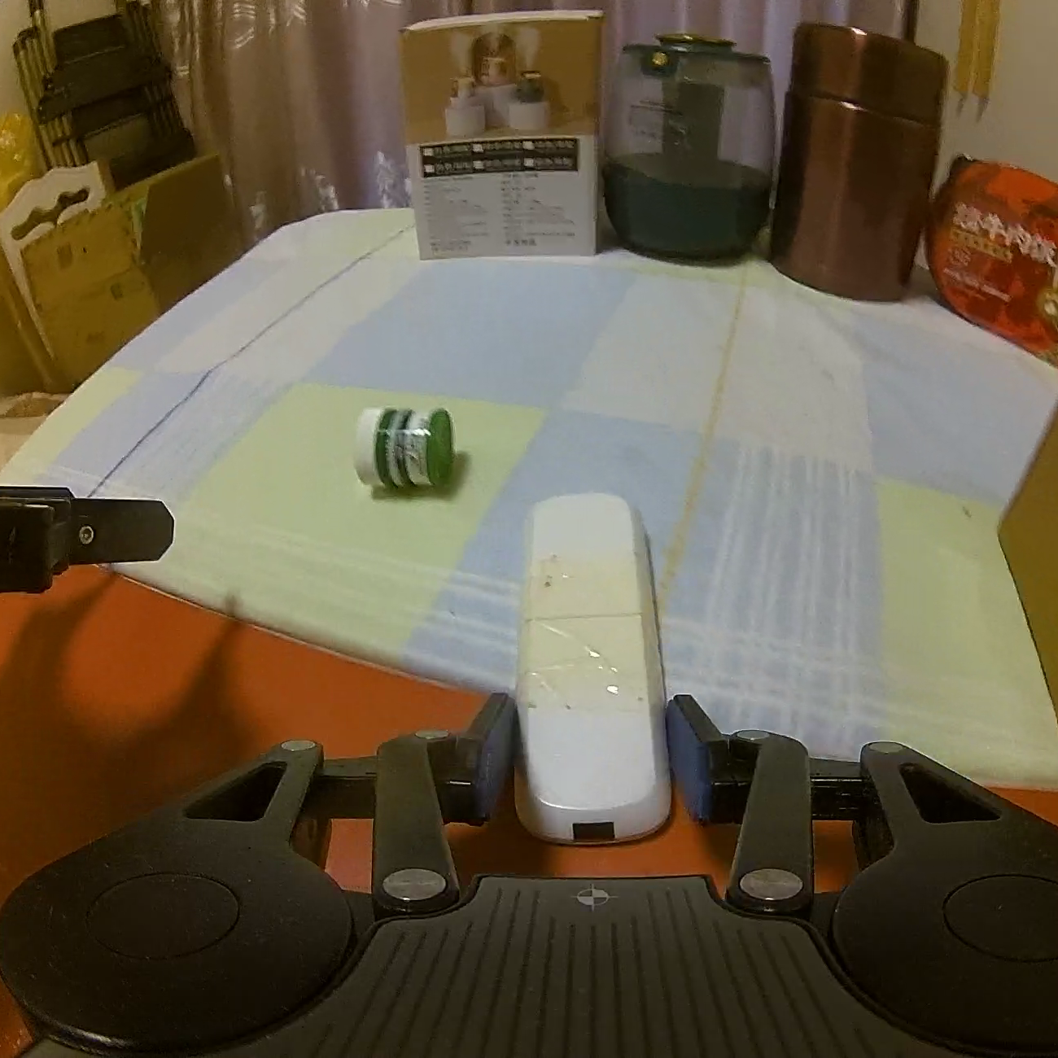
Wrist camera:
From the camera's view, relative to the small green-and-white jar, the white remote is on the right.
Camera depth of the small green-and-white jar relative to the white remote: farther.
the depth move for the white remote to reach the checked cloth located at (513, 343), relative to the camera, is farther
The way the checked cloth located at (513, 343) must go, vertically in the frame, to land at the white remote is down.
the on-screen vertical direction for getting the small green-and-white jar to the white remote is down
